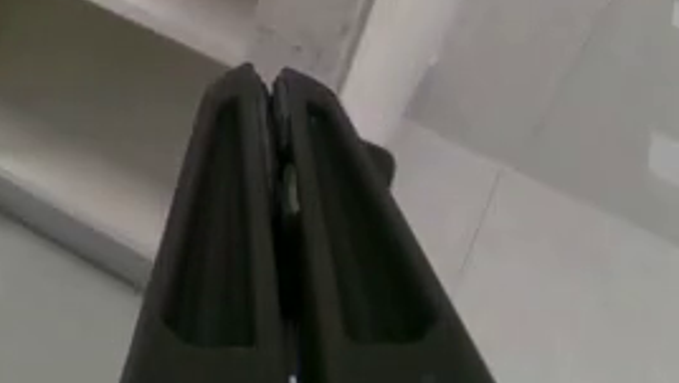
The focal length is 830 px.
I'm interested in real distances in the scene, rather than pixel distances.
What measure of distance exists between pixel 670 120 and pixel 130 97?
77.2cm

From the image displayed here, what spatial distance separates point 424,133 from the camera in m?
1.271

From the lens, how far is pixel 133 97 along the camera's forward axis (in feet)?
3.184

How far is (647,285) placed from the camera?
1.184 m

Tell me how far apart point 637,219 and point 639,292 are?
0.700ft

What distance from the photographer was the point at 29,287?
0.913 m

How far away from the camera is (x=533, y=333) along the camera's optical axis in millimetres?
1101

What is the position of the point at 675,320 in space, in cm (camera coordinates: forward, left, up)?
(115.9, -42.4, -16.2)

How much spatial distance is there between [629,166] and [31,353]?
0.919 m

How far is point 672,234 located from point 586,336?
1.104ft

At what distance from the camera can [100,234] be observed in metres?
0.928

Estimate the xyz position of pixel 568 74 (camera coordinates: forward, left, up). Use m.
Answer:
(1.267, -0.331, 0.172)

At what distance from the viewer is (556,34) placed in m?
1.232

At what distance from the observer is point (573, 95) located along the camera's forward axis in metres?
1.289

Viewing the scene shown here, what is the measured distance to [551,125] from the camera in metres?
1.334

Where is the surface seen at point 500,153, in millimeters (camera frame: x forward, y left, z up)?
(1401, -256, 63)

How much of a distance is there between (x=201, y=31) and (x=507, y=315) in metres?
0.613
